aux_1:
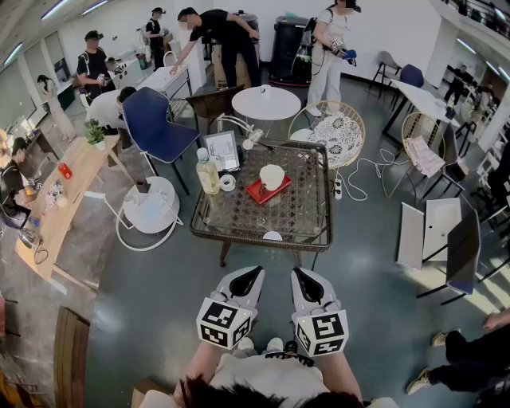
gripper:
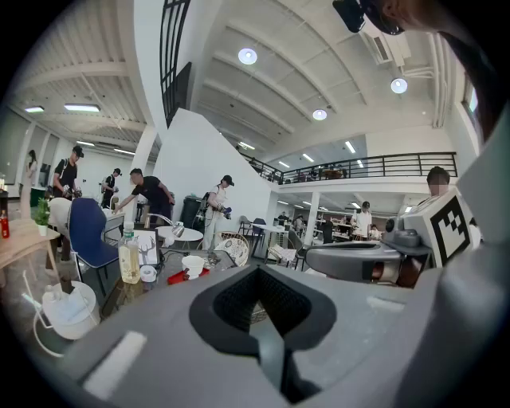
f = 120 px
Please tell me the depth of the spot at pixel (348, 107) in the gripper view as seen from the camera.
Roughly 11.1 ft.
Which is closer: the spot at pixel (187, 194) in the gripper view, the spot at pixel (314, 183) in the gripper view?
Pretty sure it's the spot at pixel (187, 194) in the gripper view.
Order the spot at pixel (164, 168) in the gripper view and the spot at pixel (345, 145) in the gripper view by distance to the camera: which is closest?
The spot at pixel (164, 168) in the gripper view is nearer the lens.
